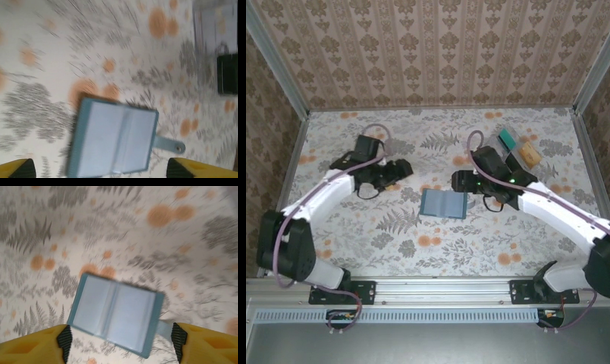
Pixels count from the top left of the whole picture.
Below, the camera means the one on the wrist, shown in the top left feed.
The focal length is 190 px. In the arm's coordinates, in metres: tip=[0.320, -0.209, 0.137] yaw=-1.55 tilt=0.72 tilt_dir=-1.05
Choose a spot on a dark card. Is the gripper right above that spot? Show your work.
Dark card: at (232, 72)
Going straight down, the gripper lands at: (27, 121)
Error right in the image ≈ 0.381 m
Error up in the image ≈ 0.045 m
Image right, in the arm's axes = (cos(yaw), sin(yaw)) = (cos(-1.55), sin(-1.55)) = (0.021, -1.000)
Image up, in the arm's axes = (-sin(yaw), cos(yaw)) = (1.000, 0.021)
Move = error right × image right + error up × image up = 0.381 × (0.021, -1.000) + 0.045 × (1.000, 0.021) = (0.053, -0.380) m
Target = tip + move = (0.320, -0.209) + (0.053, -0.380) = (0.373, -0.589) m
Length of the move = √(0.053² + (-0.380)²) = 0.384 m
Lined up (within 0.02 m)? 0.384 ≥ 0.02, so no
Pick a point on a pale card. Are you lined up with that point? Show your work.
Pale card: at (217, 28)
Going straight down, the gripper lands at: (27, 121)
Error right in the image ≈ 0.333 m
Error up in the image ≈ 0.127 m
Image right, in the arm's axes = (cos(yaw), sin(yaw)) = (cos(-1.55), sin(-1.55)) = (0.021, -1.000)
Image up, in the arm's axes = (-sin(yaw), cos(yaw)) = (1.000, 0.021)
Move = error right × image right + error up × image up = 0.333 × (0.021, -1.000) + 0.127 × (1.000, 0.021) = (0.134, -0.330) m
Target = tip + move = (0.320, -0.209) + (0.134, -0.330) = (0.454, -0.539) m
Length of the move = √(0.134² + (-0.330)²) = 0.356 m
Lined up (within 0.02 m)? 0.356 ≥ 0.02, so no
